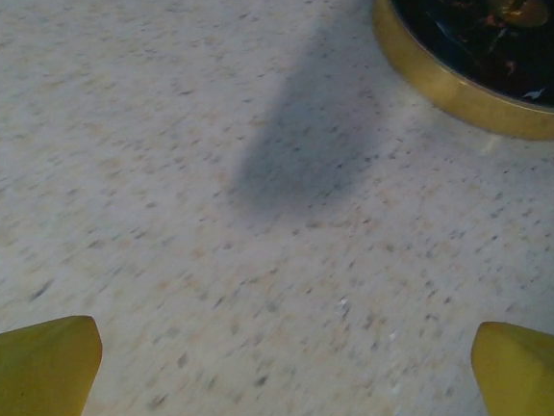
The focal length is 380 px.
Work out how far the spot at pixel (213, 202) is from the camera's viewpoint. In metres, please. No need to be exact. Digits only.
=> 0.16
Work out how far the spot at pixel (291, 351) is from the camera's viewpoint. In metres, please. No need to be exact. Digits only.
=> 0.14
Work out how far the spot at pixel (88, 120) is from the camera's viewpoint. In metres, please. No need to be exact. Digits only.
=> 0.17
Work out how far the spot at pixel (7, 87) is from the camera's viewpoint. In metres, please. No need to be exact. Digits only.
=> 0.17
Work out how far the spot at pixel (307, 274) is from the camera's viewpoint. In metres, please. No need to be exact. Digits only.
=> 0.15
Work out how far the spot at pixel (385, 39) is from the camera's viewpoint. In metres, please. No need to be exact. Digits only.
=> 0.20
